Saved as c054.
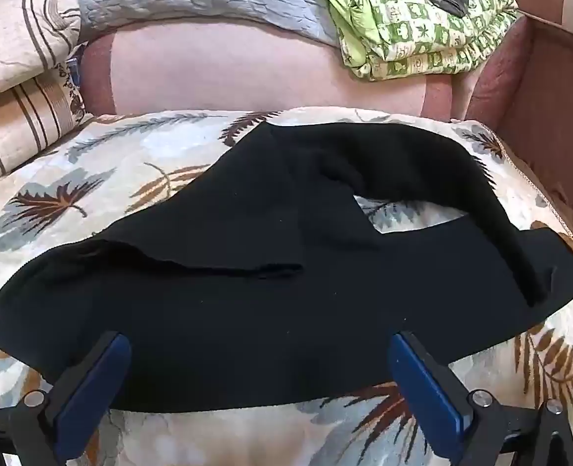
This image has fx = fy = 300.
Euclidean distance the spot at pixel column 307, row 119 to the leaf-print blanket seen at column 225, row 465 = 46.9 cm
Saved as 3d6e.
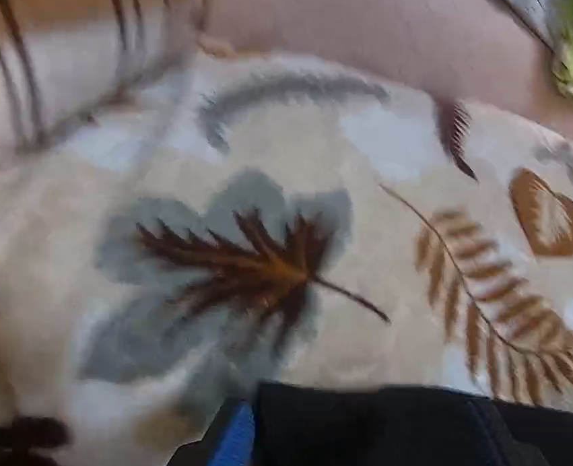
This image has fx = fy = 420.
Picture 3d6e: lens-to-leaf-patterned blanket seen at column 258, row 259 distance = 20.8 cm
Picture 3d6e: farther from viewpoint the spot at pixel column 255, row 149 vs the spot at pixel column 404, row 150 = The spot at pixel column 404, row 150
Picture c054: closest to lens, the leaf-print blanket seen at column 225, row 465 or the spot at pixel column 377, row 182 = The leaf-print blanket seen at column 225, row 465
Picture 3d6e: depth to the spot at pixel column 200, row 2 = 26.7 cm
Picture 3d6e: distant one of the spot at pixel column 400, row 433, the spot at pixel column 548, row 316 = The spot at pixel column 548, row 316
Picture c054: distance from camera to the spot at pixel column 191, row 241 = 19.2 cm
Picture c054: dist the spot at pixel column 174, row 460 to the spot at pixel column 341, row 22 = 60.4 cm
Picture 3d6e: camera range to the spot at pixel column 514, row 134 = 45.7 cm
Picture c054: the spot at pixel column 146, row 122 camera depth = 42.4 cm
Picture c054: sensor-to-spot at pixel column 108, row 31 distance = 42.5 cm
